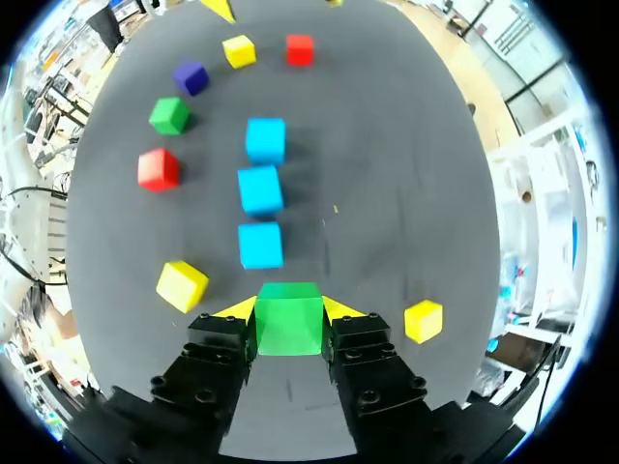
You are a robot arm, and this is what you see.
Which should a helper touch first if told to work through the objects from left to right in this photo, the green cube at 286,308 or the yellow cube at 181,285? the yellow cube
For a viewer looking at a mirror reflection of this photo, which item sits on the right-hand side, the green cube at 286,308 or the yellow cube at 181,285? the yellow cube
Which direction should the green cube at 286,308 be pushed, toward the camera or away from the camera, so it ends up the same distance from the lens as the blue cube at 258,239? away from the camera
